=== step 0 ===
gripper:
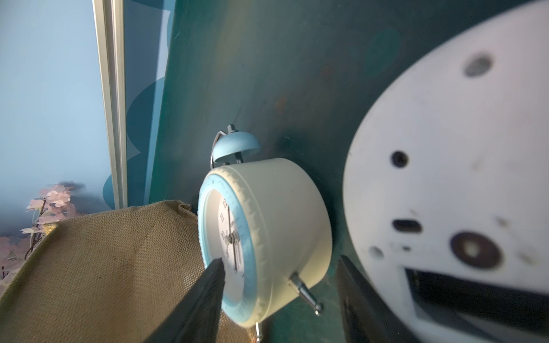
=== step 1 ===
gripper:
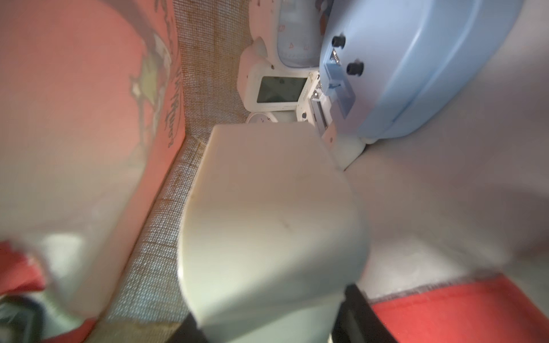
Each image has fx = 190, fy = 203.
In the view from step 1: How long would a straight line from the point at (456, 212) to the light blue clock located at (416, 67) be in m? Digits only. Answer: 0.065
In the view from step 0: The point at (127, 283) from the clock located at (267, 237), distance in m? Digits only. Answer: 0.195
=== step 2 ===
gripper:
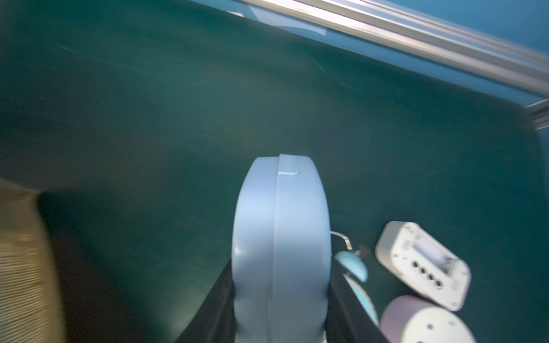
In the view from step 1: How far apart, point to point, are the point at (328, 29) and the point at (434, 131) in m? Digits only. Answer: 0.089
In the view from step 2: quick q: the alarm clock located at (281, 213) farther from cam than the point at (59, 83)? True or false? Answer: False.
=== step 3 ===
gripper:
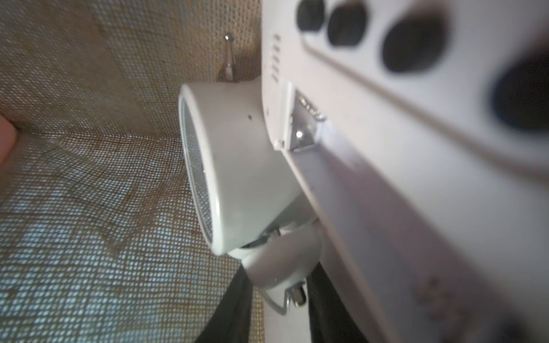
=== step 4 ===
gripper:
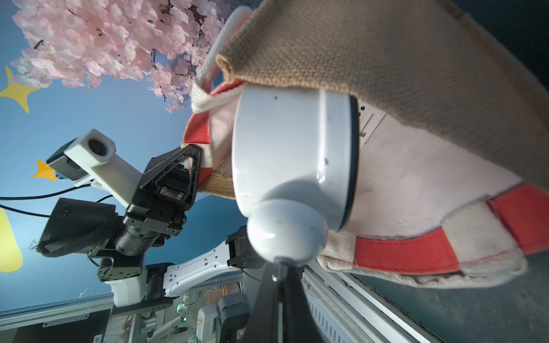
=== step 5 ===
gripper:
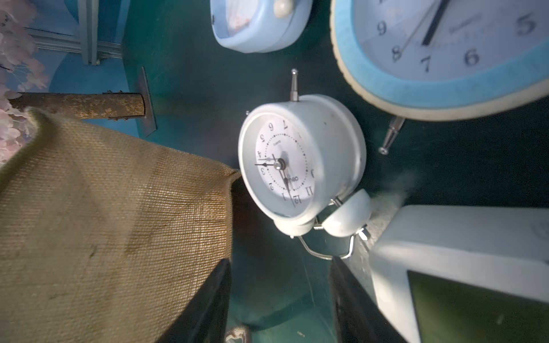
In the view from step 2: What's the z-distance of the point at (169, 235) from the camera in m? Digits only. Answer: 0.222
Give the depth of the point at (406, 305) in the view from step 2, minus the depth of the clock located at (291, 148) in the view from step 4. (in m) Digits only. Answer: 0.143
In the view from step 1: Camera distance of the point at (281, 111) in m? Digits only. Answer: 0.220
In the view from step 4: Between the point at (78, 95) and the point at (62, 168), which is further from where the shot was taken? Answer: point at (78, 95)
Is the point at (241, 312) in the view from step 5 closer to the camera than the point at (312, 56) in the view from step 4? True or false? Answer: False.
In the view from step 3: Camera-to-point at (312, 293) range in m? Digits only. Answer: 0.081
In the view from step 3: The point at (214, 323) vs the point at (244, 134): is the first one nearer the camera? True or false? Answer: True.
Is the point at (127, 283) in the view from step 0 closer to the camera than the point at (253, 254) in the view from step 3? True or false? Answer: False.
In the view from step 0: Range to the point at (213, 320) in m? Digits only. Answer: 0.083
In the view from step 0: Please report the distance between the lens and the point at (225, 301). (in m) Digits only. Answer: 0.110
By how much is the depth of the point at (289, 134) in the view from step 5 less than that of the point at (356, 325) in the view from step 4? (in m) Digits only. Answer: 0.197
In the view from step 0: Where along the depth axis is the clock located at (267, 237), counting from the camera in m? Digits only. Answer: 0.091
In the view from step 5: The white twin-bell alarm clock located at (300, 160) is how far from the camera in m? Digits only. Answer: 0.115
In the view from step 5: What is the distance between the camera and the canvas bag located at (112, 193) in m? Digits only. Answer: 0.154
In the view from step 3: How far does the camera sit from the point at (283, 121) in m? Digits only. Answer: 0.072
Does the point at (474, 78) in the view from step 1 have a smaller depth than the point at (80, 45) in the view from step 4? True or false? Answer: True.
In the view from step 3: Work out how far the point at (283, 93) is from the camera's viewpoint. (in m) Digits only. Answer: 0.067
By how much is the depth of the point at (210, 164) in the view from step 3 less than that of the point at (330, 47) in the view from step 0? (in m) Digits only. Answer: 0.034
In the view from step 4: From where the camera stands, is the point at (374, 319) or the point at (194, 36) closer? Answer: point at (374, 319)
